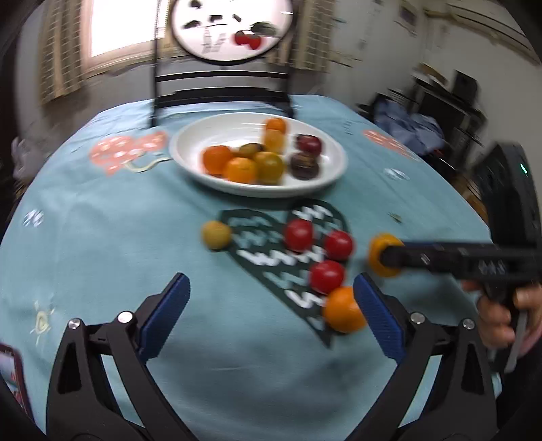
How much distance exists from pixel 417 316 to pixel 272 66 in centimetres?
123.5

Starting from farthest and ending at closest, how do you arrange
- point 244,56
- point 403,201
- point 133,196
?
point 244,56 → point 403,201 → point 133,196

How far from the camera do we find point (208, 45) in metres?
0.36

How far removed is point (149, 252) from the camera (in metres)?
0.17

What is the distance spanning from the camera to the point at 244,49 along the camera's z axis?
38.0 centimetres

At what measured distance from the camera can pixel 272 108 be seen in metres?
0.54

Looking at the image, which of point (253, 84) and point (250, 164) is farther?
point (253, 84)

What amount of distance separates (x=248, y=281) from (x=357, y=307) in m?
0.09

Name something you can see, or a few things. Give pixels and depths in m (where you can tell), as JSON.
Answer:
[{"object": "black chair", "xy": [220, 91], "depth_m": 0.449}, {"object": "orange", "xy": [342, 309], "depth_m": 0.130}, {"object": "small yellow fruit", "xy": [215, 233], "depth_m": 0.177}, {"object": "white plate", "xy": [190, 159]}, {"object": "yellow-orange tomato", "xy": [378, 245], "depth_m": 0.154}]

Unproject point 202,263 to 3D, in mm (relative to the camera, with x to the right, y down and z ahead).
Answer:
(-60, 43, 174)

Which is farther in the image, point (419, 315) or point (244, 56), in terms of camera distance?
point (244, 56)

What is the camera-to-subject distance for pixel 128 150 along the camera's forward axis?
0.28m

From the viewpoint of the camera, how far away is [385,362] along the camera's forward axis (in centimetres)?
11.9

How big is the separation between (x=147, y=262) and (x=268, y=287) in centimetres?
11.2

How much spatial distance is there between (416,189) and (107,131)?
0.65m

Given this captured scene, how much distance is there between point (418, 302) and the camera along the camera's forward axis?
6.31 inches

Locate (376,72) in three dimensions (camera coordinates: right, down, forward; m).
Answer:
(0.749, -1.010, 1.082)

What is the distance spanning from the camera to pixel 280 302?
158mm
